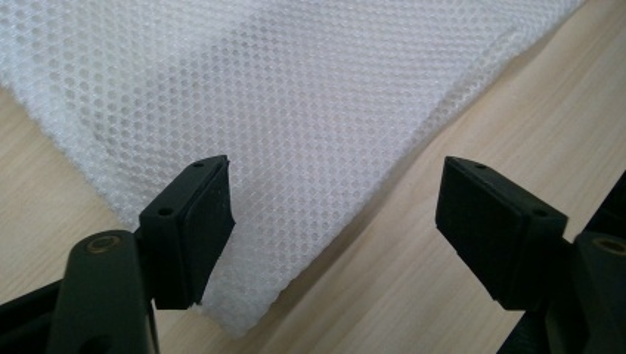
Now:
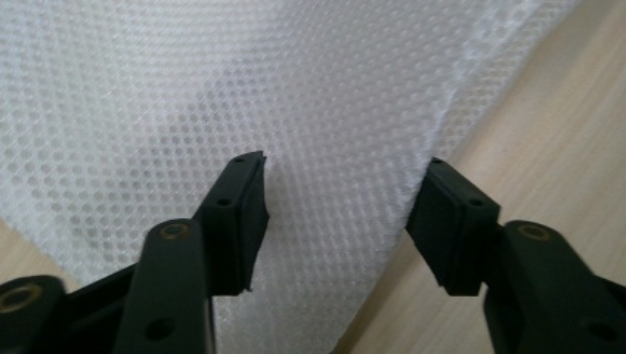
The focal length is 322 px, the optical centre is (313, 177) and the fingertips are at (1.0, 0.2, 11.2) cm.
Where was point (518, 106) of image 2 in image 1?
[504, 91]
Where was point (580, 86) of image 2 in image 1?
[552, 82]
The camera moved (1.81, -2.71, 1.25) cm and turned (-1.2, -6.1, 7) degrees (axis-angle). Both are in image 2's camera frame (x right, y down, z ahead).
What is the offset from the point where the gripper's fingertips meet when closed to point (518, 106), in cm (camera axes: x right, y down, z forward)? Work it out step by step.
In image 1: (504, 91)
Lens distortion: small
Without the rotation = (504, 91) rotated by (1.2, 6.1, -7) degrees = (541, 51)
Parallax in y = 51 - 106 = -55 px
Pixels from centre = 51 - 177 = -126 px
Depth = (focal length * move down - pixels from centre * move ahead) / parallax = (322 * (-2.71) - (-126) * 1.25) / (-55) = (-872.62 - (-157.5)) / (-55) = -715.12 / (-55) = 13.0 cm
Right of the camera = (x - centre x) * depth / focal length = (518 - 313) * 13.0 / 322 = 8.3 cm
Down from the camera = (y - centre y) * depth / focal length = (106 - 177) * 13.0 / 322 = -2.9 cm
From the fingertips = (right, down, depth) - fingertips = (8.3, -2.9, 13.0) - (1.0, 0.2, 11.2) = (7.3, -3.1, 1.8) cm
Would closing now pinch that exact spot? no
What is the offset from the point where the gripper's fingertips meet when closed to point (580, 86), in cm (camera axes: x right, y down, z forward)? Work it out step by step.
In image 1: (552, 82)
Lens distortion: small
Without the rotation = (552, 82) rotated by (1.2, 6.1, -7) degrees = (596, 32)
Parallax in y = 32 - 86 = -54 px
Pixels from centre = 32 - 177 = -145 px
Depth = (focal length * move down - pixels from centre * move ahead) / parallax = (322 * (-2.71) - (-145) * 1.25) / (-54) = (-872.62 - (-181.25)) / (-54) = -691.37 / (-54) = 12.8 cm
Right of the camera ~ 10.8 cm
Down from the camera ~ -3.7 cm
From the fingertips = (right, down, depth) - fingertips = (10.8, -3.7, 12.8) - (1.0, 0.2, 11.2) = (9.8, -3.9, 1.6) cm
Would closing now pinch that exact spot? no
